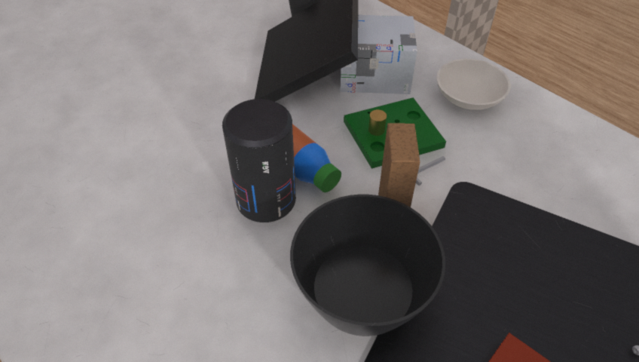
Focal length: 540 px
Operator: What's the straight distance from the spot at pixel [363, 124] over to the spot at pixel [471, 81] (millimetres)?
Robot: 176 mm
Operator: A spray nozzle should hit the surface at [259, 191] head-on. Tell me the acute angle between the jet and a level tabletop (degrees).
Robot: 0 deg
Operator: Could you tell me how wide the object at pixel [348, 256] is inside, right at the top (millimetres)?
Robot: 131 mm
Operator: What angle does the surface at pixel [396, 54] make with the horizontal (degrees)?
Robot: 88 deg
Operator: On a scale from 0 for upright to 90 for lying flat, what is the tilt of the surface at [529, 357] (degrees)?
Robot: 90 deg
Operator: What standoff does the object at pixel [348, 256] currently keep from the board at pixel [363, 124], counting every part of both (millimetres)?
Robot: 103 mm
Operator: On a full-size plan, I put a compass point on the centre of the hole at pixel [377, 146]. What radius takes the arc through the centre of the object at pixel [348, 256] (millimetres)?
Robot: 186 mm
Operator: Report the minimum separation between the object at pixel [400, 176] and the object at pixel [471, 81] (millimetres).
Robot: 151 mm
